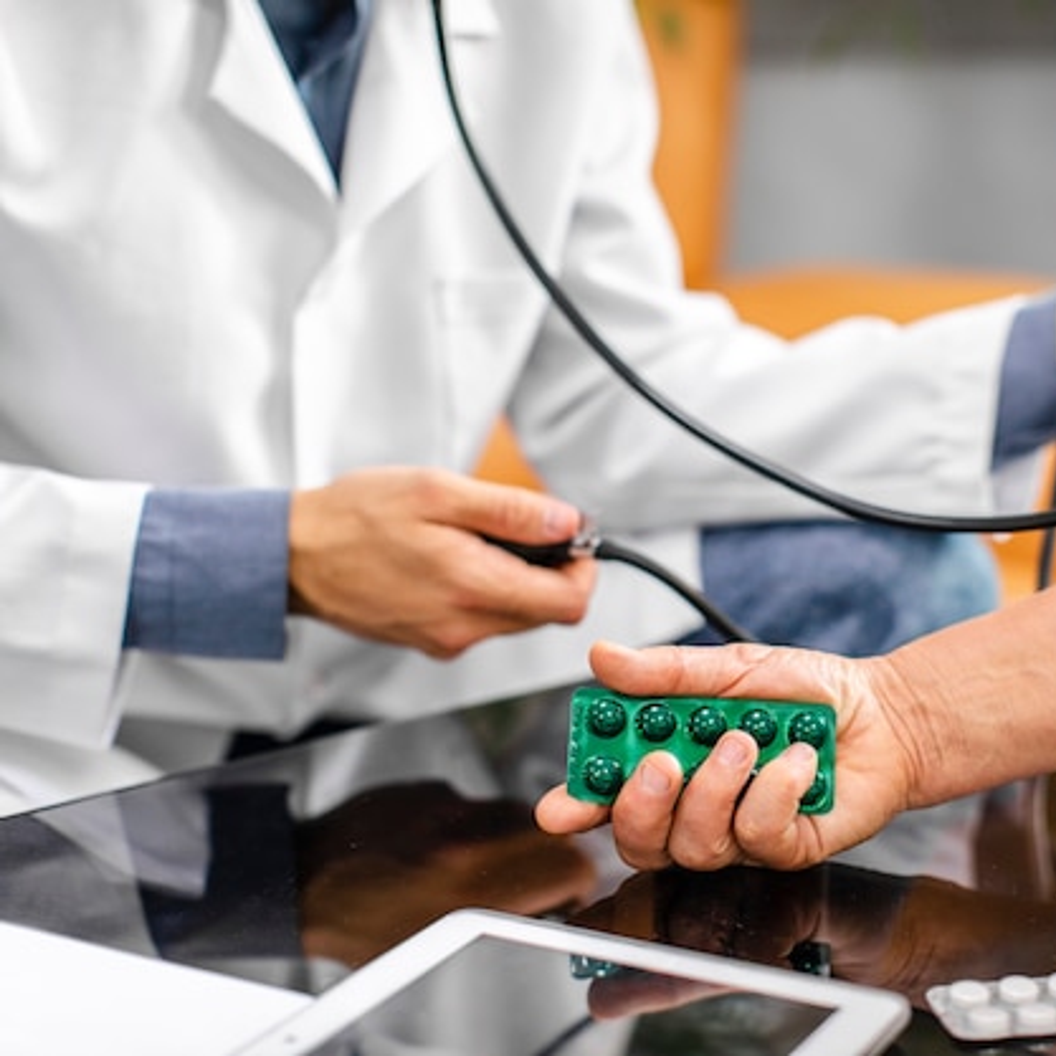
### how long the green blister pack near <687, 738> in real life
91 millimetres.

